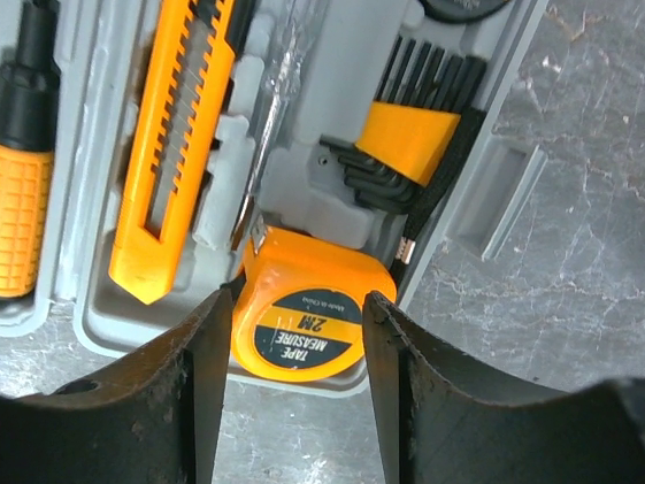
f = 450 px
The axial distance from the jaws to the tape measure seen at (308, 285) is 8 mm.
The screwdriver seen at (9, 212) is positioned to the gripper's left.
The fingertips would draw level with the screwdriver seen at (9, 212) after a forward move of 20 mm.
